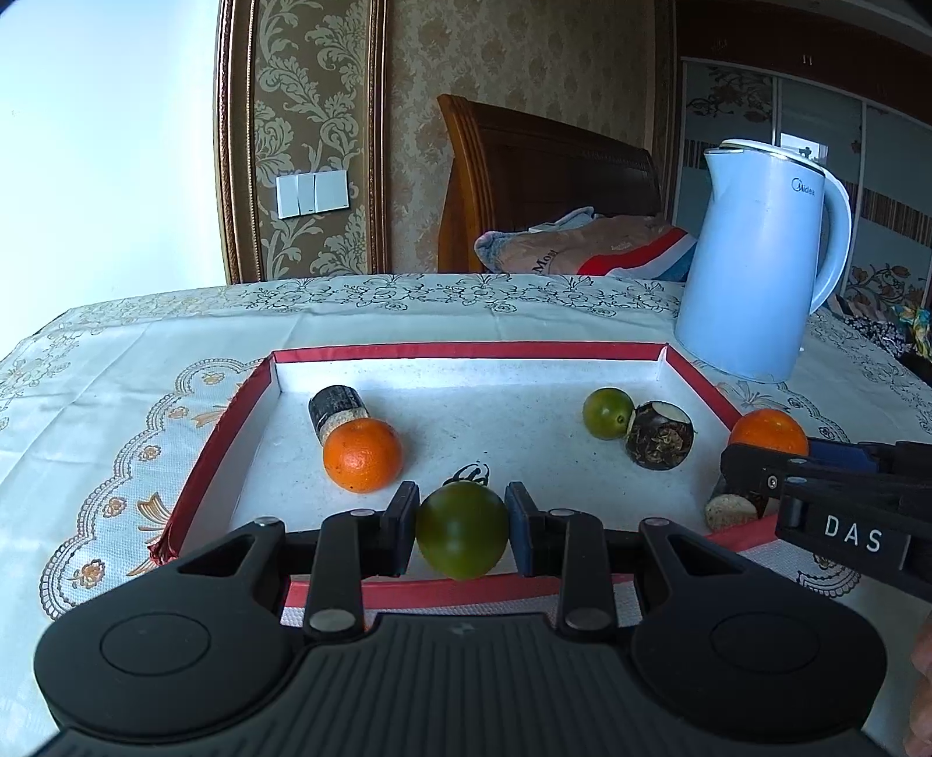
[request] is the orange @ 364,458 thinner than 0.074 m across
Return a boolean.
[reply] true
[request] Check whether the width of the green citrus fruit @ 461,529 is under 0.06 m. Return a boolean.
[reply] true
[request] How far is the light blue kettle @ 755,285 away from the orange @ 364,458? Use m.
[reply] The actual distance between the light blue kettle @ 755,285 and the orange @ 364,458 is close to 0.38 m.
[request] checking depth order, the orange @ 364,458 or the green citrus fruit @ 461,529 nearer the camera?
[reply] Comparing the orange @ 364,458 and the green citrus fruit @ 461,529, the smaller distance from the camera belongs to the green citrus fruit.
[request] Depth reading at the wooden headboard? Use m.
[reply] Looking through the camera, the wooden headboard is about 1.26 m away.
